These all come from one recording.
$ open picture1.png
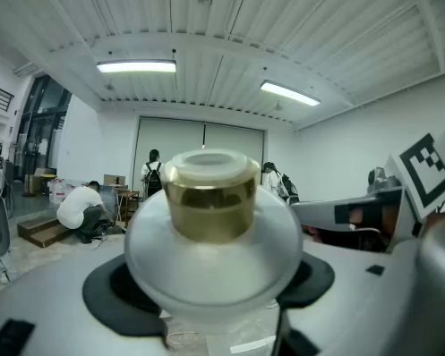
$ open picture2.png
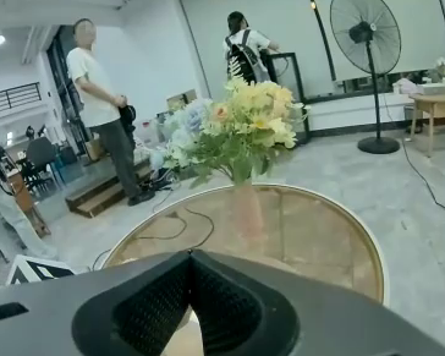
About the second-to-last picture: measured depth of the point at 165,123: 3.03 meters
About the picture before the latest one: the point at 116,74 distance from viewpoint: 1.56 meters
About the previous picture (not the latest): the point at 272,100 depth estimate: 2.63 meters
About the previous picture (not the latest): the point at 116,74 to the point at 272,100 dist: 3.14 meters
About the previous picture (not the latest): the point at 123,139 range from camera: 2.59 meters
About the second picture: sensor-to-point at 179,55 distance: 2.28 meters
